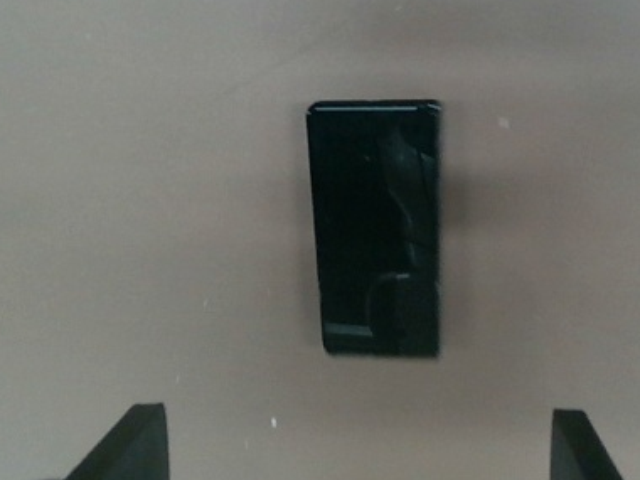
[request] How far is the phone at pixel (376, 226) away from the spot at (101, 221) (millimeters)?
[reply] About 164 millimeters
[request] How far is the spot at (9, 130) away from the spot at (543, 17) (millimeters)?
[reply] About 301 millimeters
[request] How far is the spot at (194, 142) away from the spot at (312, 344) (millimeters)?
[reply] About 144 millimeters
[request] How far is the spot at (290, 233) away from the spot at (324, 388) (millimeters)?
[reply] About 110 millimeters
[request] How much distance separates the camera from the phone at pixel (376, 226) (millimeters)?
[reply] About 365 millimeters
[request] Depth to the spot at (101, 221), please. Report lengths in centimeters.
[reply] About 40.5 centimeters
